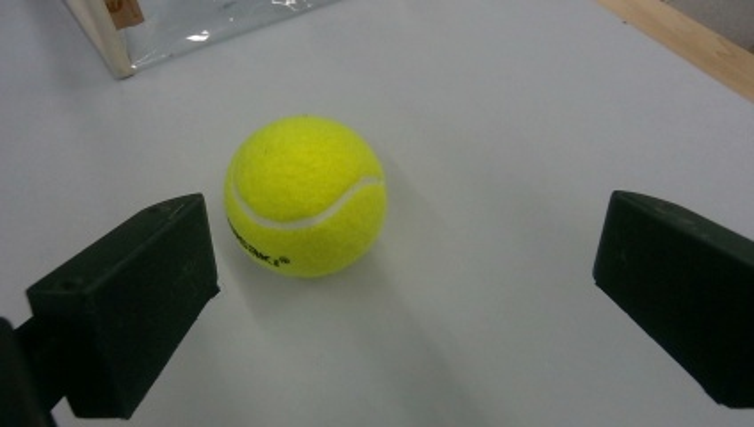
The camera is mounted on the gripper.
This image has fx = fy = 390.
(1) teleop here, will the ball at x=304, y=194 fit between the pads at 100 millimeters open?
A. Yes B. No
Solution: A
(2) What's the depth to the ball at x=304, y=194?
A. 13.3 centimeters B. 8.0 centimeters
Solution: A
